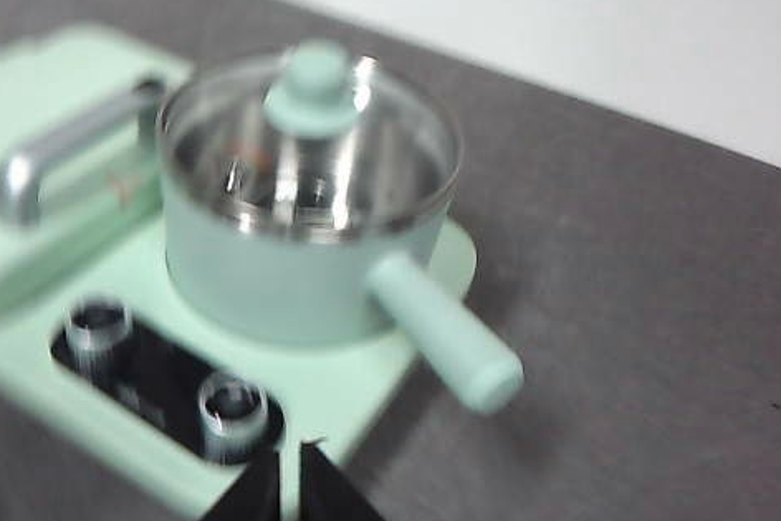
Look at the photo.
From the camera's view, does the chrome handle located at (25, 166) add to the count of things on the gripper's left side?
Yes
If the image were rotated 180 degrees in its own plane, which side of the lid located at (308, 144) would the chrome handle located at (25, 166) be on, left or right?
Right
